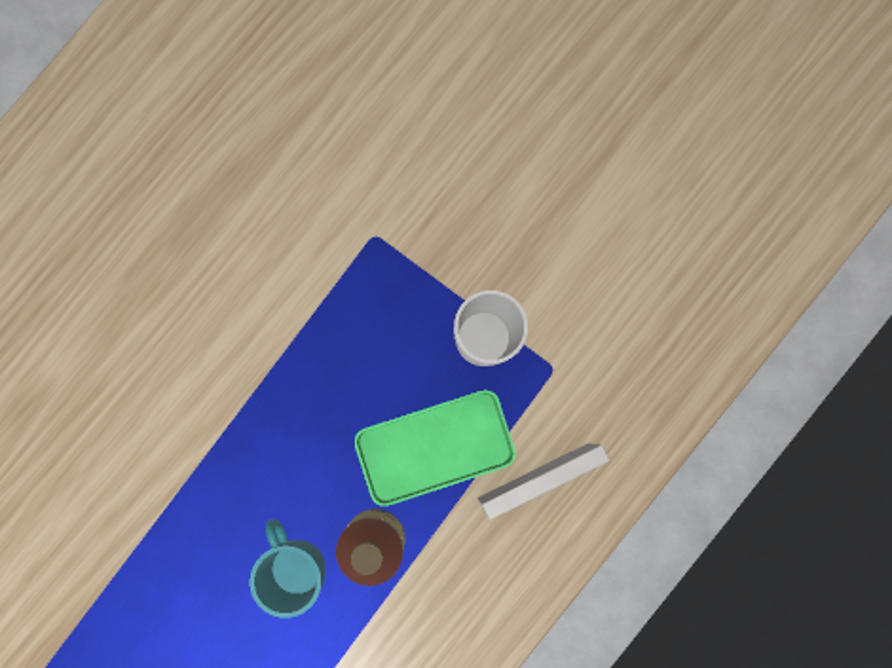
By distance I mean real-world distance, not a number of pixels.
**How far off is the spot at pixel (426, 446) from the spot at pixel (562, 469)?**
16.4 centimetres

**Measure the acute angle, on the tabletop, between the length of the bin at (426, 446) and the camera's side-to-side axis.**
18 degrees

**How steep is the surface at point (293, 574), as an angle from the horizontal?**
0 degrees

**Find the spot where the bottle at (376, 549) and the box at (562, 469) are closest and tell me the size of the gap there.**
9.0 centimetres

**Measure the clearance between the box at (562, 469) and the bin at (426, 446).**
2.0 centimetres

